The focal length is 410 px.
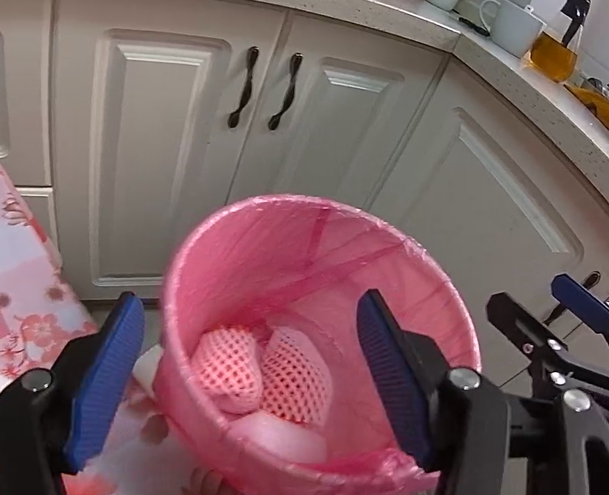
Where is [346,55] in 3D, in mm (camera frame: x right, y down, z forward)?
(68, -279, 556)

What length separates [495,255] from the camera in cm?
58.2

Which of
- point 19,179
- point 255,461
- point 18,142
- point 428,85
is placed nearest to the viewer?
point 255,461

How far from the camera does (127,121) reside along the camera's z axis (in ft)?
1.685

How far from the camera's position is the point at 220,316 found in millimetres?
410

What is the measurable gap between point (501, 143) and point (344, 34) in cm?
28.2

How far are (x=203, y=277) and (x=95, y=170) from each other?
0.355 metres

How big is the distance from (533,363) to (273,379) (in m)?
0.283

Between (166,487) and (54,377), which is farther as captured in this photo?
(166,487)

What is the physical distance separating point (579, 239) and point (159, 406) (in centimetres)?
50.8

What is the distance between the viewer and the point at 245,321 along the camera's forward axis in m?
0.443

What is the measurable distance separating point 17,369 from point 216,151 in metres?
0.462

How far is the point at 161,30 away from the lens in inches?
16.94

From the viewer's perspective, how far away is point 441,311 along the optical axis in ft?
1.118

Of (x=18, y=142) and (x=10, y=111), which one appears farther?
(x=18, y=142)

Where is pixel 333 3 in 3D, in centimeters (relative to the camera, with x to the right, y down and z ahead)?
(4.5, -30.4, 45.4)

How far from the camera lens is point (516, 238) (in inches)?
21.36

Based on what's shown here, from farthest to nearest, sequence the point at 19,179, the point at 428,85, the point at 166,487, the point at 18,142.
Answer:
the point at 428,85
the point at 19,179
the point at 18,142
the point at 166,487

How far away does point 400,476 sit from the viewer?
203 mm

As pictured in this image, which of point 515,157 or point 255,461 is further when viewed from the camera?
point 515,157

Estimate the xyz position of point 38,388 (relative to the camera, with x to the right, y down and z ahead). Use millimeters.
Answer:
(-56, 33, 72)

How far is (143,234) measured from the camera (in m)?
0.701

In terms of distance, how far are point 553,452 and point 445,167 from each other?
64.4cm
